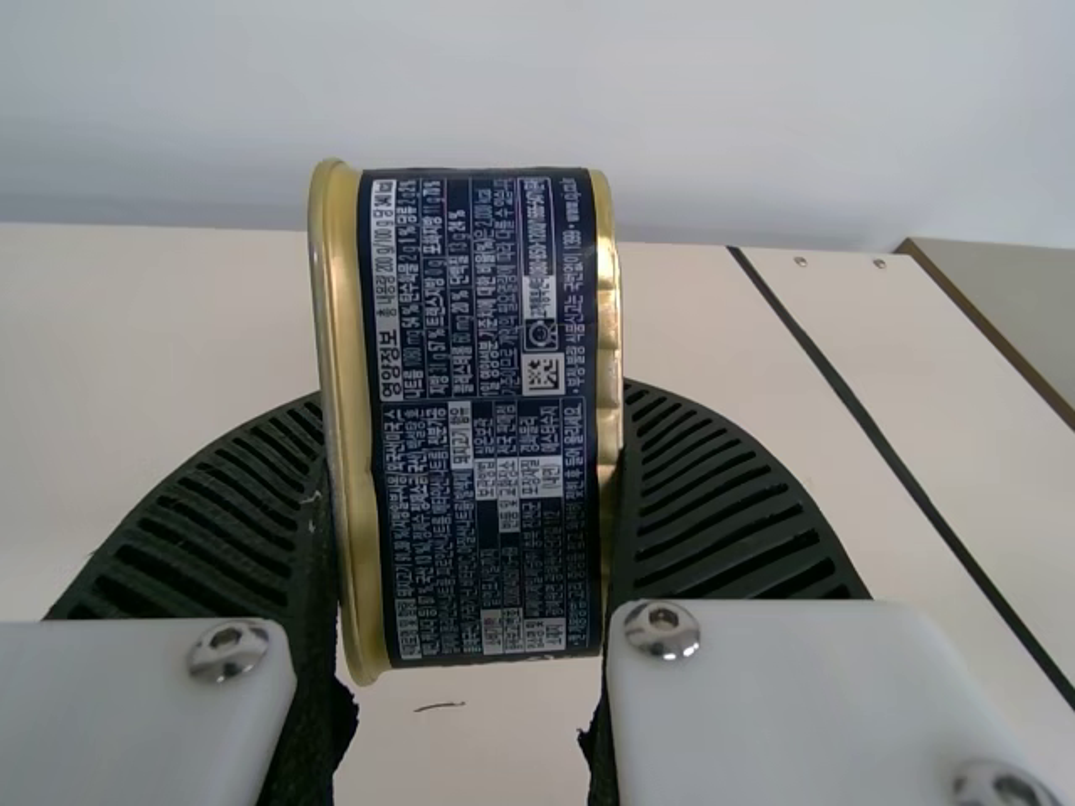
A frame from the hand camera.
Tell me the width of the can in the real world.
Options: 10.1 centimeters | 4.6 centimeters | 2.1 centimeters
4.6 centimeters
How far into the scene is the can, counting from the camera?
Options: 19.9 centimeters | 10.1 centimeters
10.1 centimeters
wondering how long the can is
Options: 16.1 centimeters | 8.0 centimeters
8.0 centimeters
